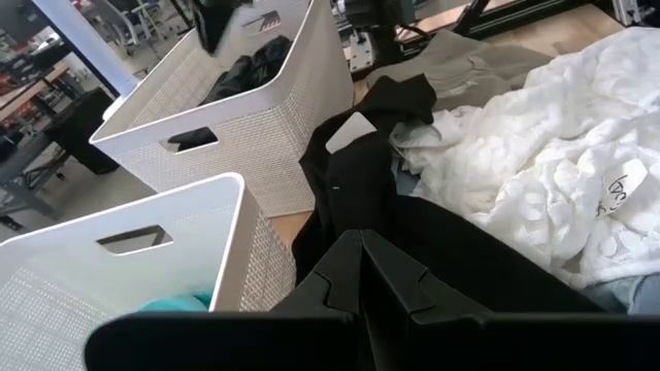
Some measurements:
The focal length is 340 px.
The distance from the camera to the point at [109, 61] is 2004 millimeters.
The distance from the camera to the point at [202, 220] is 281 millimeters.
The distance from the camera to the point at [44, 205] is 2912 millimeters.
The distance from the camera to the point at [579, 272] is 230 millimeters.
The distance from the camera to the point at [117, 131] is 483 millimeters.
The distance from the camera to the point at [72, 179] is 3367 millimeters.
